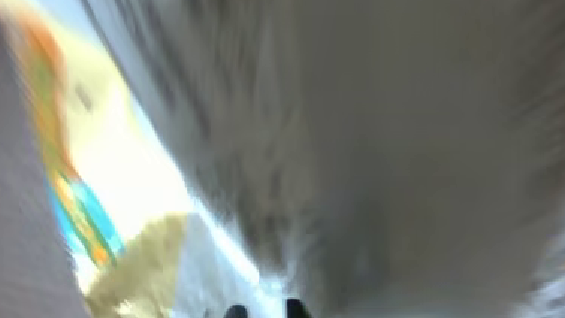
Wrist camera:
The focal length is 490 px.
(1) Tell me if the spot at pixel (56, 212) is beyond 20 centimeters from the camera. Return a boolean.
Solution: False
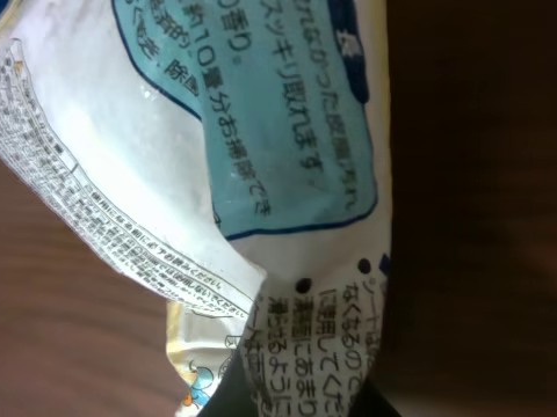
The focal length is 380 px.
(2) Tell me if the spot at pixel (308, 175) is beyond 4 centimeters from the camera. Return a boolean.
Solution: True
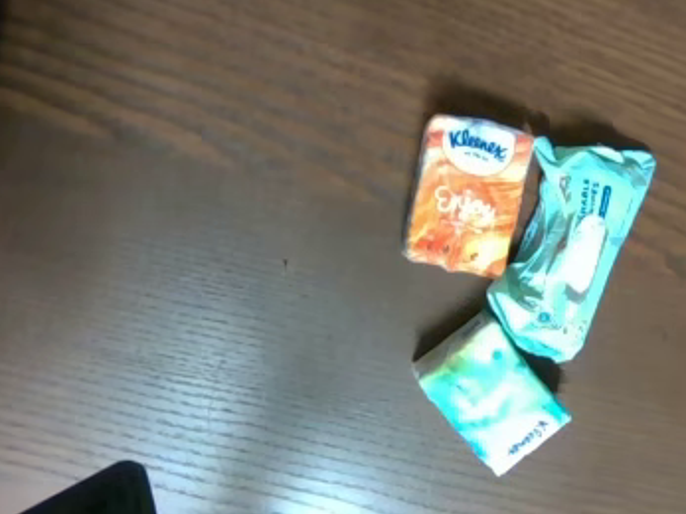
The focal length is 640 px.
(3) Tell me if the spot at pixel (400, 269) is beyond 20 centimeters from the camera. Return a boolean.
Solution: True
